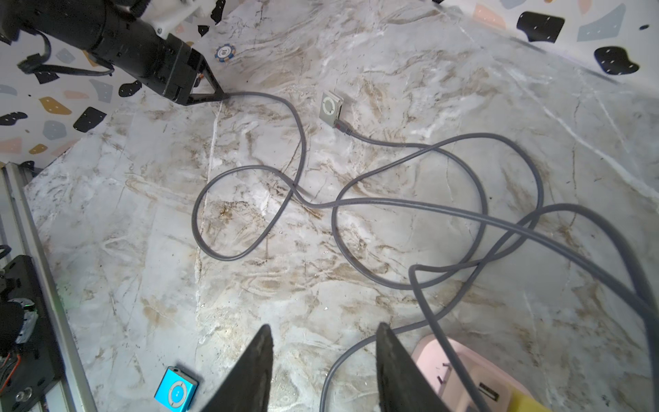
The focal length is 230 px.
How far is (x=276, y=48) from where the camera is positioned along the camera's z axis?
416 millimetres

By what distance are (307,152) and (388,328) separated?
27.3cm

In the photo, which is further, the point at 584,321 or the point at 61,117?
the point at 61,117

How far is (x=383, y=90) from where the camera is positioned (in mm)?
347

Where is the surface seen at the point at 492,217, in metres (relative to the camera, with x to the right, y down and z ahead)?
(0.190, 0.014, 0.261)

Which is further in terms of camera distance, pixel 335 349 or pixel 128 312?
pixel 128 312

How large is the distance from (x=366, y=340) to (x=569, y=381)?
180mm

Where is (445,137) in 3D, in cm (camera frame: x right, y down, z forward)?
(15.9, -8.2, 30.5)

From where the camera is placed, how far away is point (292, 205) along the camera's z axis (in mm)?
308

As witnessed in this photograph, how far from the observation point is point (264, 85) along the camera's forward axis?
1.280ft

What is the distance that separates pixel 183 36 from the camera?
50.3cm

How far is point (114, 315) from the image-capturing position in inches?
11.85

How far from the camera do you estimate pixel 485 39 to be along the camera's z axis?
1.140 ft

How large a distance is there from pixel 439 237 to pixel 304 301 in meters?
0.170

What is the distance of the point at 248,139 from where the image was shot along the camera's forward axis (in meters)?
0.358

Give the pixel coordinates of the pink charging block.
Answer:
[460, 359]

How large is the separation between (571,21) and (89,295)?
2.425 feet

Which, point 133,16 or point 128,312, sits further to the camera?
point 128,312
